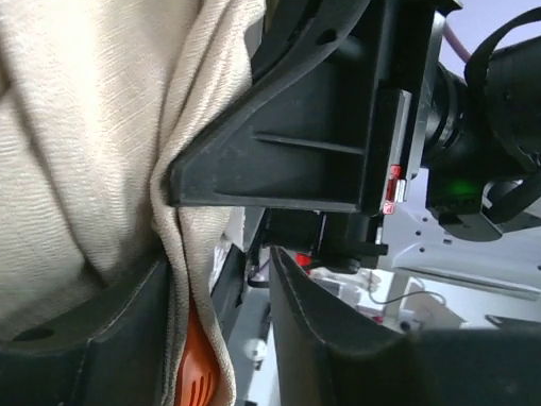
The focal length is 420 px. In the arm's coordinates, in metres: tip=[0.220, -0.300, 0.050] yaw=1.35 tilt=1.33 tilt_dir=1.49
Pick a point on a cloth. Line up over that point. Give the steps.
Cloth: pixel (62, 65)
Where the gripper would land: (211, 253)
Offset right in the image: about -0.008 m
Offset up in the image: about 0.071 m
Image right, in the arm's axes = (cos(yaw), sin(yaw)) = (cos(1.35), sin(1.35)) = (0.219, 0.976)
Image up, in the arm's axes = (-sin(yaw), cos(yaw)) = (-0.976, 0.219)
Move = offset right * image right + offset up * image up = -0.008 * (0.219, 0.976) + 0.071 * (-0.976, 0.219) = (-0.071, 0.008) m
Goal = tip + move = (0.220, -0.300) + (-0.071, 0.008) = (0.149, -0.292) m
Length of the move = sqrt((-0.071)^2 + 0.008^2) = 0.071 m
Lined up before the move (within 0.02 m)? 0.071 >= 0.02, so no
